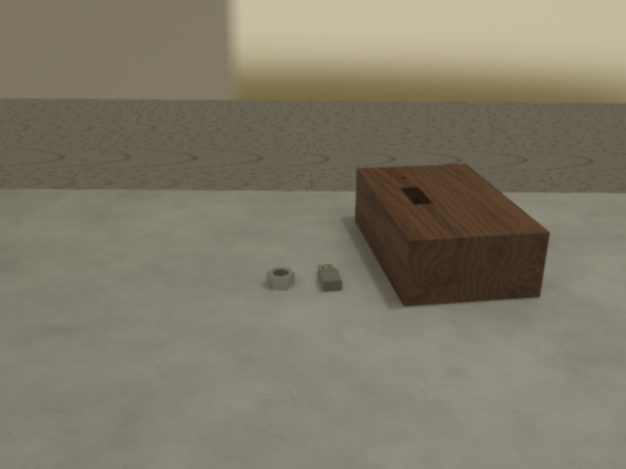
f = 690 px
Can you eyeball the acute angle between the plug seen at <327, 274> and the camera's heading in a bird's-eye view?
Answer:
9 deg
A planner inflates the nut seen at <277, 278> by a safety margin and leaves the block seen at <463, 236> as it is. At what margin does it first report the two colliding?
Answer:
7.4 cm
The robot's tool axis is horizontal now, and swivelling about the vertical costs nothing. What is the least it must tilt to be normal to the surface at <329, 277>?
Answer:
88 deg
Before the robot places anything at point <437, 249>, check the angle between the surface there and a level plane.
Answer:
90 deg
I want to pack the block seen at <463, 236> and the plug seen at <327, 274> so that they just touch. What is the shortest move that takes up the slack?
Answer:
4.0 cm
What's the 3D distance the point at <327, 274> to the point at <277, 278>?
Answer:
4.0 cm
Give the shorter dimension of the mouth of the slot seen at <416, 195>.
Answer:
1.7 cm
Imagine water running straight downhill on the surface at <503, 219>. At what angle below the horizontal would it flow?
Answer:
0 deg
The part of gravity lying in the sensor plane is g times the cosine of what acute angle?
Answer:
23 deg
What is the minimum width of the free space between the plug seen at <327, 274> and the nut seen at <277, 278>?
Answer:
1.9 cm
